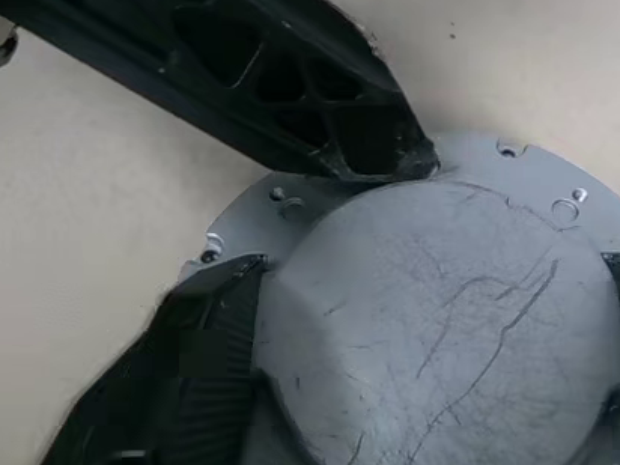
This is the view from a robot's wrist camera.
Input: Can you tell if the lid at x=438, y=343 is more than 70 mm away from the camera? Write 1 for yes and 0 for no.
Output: 1
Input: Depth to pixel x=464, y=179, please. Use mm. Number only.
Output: 108
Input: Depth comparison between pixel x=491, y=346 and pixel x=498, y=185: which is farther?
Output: pixel x=498, y=185
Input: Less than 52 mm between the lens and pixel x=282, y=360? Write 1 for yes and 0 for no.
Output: 0
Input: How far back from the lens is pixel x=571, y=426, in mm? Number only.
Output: 79
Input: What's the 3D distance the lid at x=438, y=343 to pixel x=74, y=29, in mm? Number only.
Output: 68
